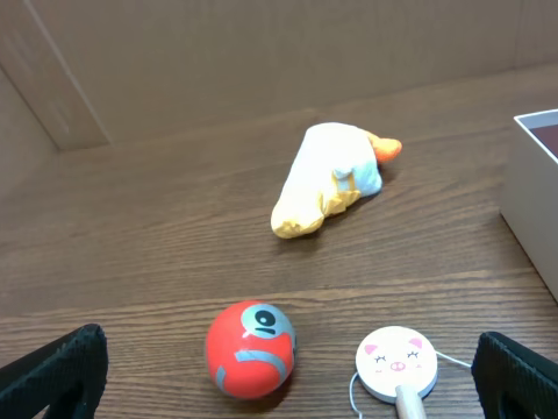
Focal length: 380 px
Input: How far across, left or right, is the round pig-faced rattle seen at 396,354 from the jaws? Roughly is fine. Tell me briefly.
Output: For the round pig-faced rattle seen at 396,354: 7 centimeters right.
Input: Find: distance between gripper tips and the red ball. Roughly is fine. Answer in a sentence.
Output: It measures 13 centimeters.
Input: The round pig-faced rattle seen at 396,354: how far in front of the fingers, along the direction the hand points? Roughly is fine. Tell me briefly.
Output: Roughly 10 centimeters.
